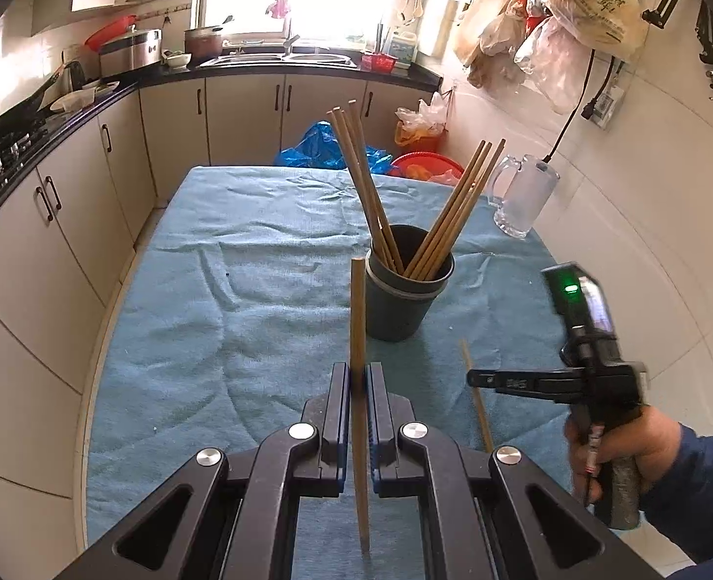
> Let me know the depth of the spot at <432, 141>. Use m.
1.147
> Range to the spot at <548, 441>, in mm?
270
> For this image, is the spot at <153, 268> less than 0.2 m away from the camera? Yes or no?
no
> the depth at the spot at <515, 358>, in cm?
34.2
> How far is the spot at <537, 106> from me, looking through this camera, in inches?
24.3
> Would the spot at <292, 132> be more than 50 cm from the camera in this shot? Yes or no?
yes
